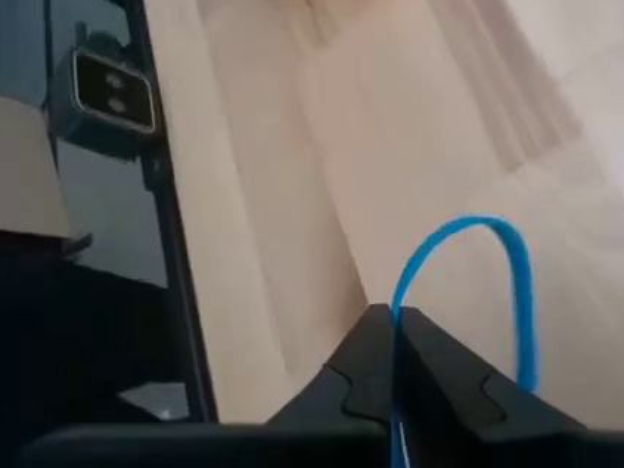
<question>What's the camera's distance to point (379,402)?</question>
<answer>About 62 millimeters.</answer>
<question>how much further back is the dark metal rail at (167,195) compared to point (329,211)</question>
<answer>The dark metal rail at (167,195) sits 73 millimeters further back.</answer>
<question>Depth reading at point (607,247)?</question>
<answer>Estimated at 137 millimeters.</answer>
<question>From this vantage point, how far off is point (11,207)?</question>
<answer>That's 1995 millimeters.</answer>
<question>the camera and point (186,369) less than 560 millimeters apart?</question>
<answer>yes</answer>
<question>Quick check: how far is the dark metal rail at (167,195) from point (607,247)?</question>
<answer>I get 222 millimeters.</answer>
